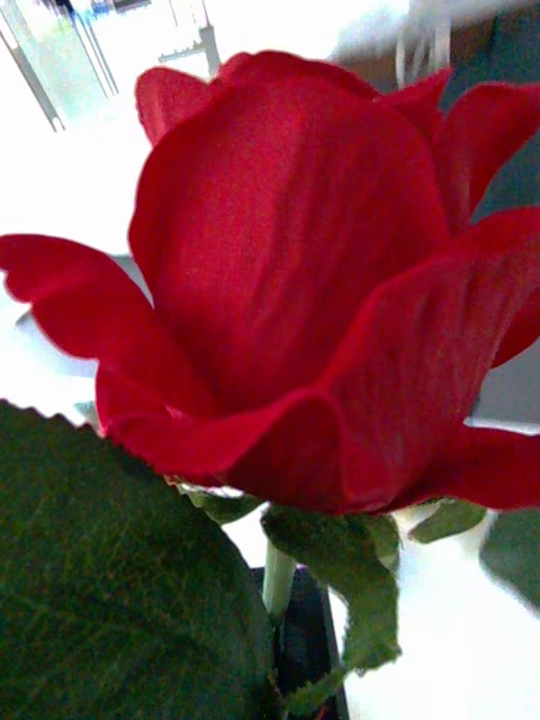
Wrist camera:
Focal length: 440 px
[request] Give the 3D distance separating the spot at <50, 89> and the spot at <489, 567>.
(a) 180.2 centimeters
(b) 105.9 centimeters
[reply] a
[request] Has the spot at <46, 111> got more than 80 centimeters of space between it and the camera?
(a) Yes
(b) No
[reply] a
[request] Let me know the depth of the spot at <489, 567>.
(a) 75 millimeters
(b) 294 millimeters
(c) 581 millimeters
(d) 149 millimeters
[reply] b
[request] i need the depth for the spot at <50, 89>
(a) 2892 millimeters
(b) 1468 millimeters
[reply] b
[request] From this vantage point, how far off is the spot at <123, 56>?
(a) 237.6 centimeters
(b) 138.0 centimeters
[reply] b
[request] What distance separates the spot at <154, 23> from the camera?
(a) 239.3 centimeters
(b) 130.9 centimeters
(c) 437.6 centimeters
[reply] b
